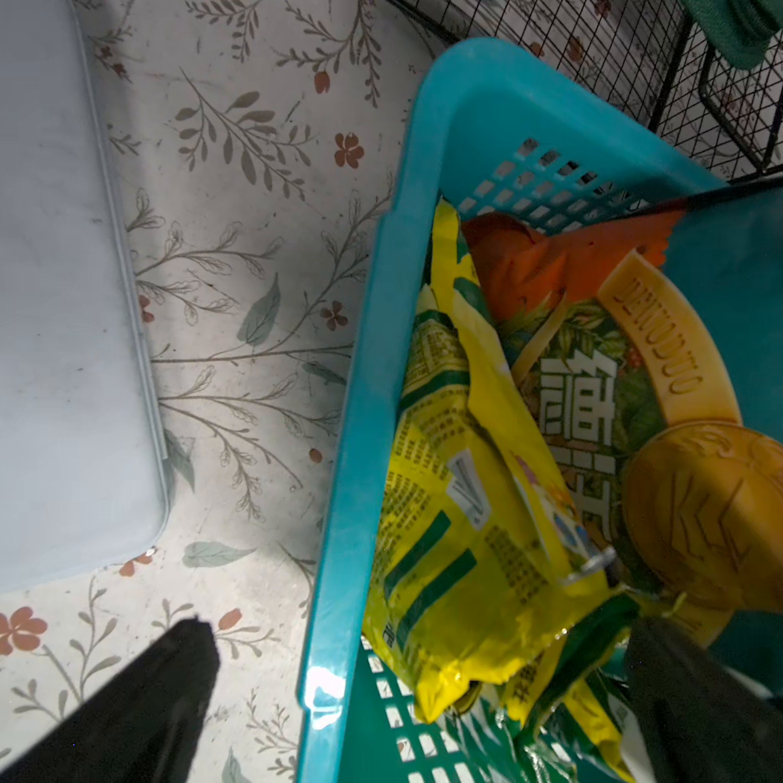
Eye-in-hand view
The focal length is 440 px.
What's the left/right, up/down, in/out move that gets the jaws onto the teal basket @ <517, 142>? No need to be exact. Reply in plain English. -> 0.04 metres right, 0.09 metres up and 0.13 metres forward, relative to the hand.
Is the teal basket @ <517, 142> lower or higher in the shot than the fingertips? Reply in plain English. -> In the shot, the teal basket @ <517, 142> appears higher than the fingertips.
